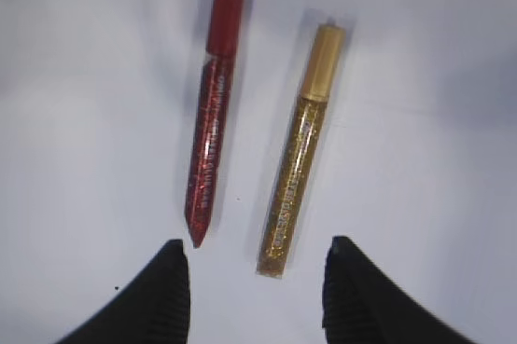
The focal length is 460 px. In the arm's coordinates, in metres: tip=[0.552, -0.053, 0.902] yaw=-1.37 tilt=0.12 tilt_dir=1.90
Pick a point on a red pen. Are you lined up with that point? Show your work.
Red pen: pixel (211, 166)
Spot straight below the gripper: (277, 112)
Error right in the picture ≈ -0.031 m
Error up in the picture ≈ -0.023 m
Picture right, in the arm's axes = (cos(yaw), sin(yaw)) = (cos(-1.37), sin(-1.37)) = (0.199, -0.980)
Picture up, in the arm's axes = (-sin(yaw), cos(yaw)) = (0.980, 0.199)
Move = error right × picture right + error up × picture up = -0.031 × (0.199, -0.980) + (-0.023) × (0.980, 0.199) = (-0.029, 0.026) m
Goal = tip + move = (0.552, -0.053) + (-0.029, 0.026) = (0.523, -0.027) m
Length of the move = √((-0.029)² + 0.026²) = 0.039 m
Lined up (within 0.02 m)? 0.039 ≥ 0.02, so no
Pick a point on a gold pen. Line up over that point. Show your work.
Gold pen: pixel (300, 153)
Spot straight below the gripper: (277, 112)
Error right in the picture ≈ 0.011 m
Error up in the picture ≈ -0.015 m
Picture right, in the arm's axes = (cos(yaw), sin(yaw)) = (cos(-1.37), sin(-1.37)) = (0.199, -0.980)
Picture up, in the arm's axes = (-sin(yaw), cos(yaw)) = (0.980, 0.199)
Move = error right × picture right + error up × picture up = 0.011 × (0.199, -0.980) + (-0.015) × (0.980, 0.199) = (-0.013, -0.014) m
Goal = tip + move = (0.552, -0.053) + (-0.013, -0.014) = (0.539, -0.067) m
Length of the move = √((-0.013)² + (-0.014)²) = 0.019 m
Already lined up (within 0.02 m)? 0.019 < 0.02, so yes
